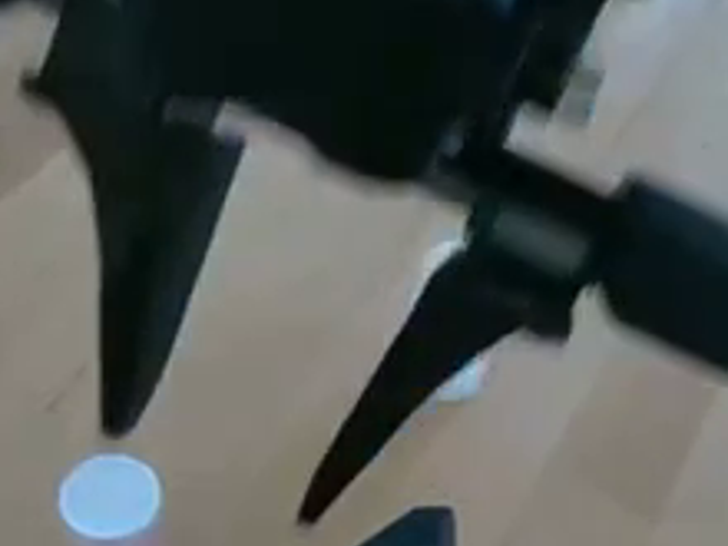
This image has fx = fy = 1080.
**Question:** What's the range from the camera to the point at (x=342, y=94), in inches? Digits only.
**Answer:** 6.1

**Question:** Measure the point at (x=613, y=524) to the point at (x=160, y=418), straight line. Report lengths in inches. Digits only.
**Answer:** 6.7

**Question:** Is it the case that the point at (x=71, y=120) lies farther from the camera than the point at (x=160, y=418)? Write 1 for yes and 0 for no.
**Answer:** 0

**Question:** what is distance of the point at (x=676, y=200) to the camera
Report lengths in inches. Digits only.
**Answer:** 8.2

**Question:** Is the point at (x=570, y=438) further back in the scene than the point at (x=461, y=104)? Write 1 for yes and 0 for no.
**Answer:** 1

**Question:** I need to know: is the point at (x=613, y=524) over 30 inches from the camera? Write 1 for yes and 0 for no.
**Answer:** 0

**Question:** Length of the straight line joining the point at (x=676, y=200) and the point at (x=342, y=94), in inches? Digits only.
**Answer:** 3.3

